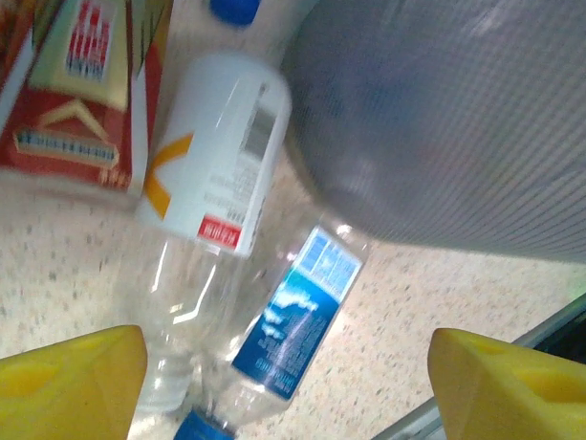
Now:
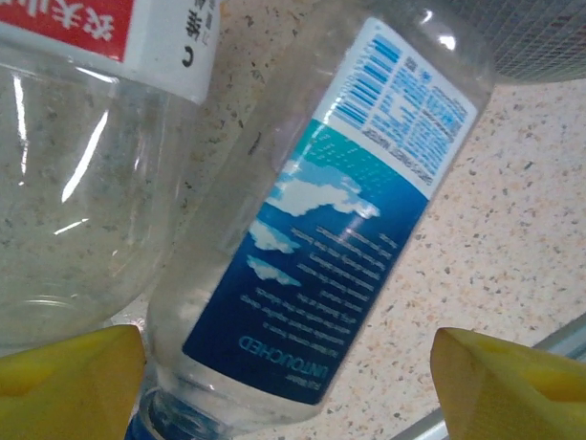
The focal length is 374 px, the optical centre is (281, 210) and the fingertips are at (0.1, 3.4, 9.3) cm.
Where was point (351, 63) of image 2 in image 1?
[306, 246]
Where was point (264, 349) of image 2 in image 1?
[266, 366]
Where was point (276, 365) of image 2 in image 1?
[270, 376]
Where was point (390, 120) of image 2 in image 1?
[322, 268]
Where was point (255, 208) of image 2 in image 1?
[266, 303]
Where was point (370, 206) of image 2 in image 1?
[314, 304]
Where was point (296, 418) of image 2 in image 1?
[278, 407]
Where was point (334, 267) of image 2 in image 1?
[297, 331]
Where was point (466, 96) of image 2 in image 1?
[355, 258]
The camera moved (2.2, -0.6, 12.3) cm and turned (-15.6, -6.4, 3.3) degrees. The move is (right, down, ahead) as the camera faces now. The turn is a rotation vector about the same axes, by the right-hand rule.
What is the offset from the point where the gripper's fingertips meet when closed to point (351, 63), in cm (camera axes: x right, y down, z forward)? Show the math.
Match in image 1: (306, 246)
Lens distortion: small
With the camera's turn undone = (306, 246) rotated by (15.6, 6.4, -3.3) degrees = (348, 140)
Shift in y = 140 - 63 = 77 px
Pixels from centre = 140 - 210 = -70 px
Depth = (focal length * move down - pixels from centre * move ahead) / shift = (374 * (-0.6) - (-70) * 12.3) / 77 = (-224.4 - (-861)) / 77 = 636.6 / 77 = 8.3 cm
Right of the camera = (x - centre x) * depth / focal length = (351 - 281) * 8.3 / 374 = 1.6 cm
Down from the camera = (y - centre y) * depth / focal length = (63 - 210) * 8.3 / 374 = -3.3 cm
From the fingertips = (right, down, depth) - fingertips = (1.6, -3.3, 8.3) - (0.1, 3.4, 9.3) = (1.5, -6.7, -1.0) cm
Between the fingers? no
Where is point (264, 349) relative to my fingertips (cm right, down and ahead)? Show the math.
Match in image 1: (266, 366)
Lens distortion: small
With the camera's turn undone = (266, 366) rotated by (15.6, 6.4, -3.3) degrees = (313, 256)
Shift in y = 256 - 349 = -93 px
Pixels from centre = 256 - 210 = 46 px
Depth = (focal length * move down - pixels from centre * move ahead) / shift = (374 * (-0.6) - 46 * 12.3) / (-93) = (-224.4 - 565.8) / (-93) = -790.2 / (-93) = 8.5 cm
Right of the camera = (x - centre x) * depth / focal length = (264 - 281) * 8.5 / 374 = -0.4 cm
Down from the camera = (y - centre y) * depth / focal length = (349 - 210) * 8.5 / 374 = 3.2 cm
From the fingertips = (right, down, depth) - fingertips = (-0.4, 3.2, 8.5) - (0.1, 3.4, 9.3) = (-0.5, -0.2, -0.8) cm
Between the fingers? yes
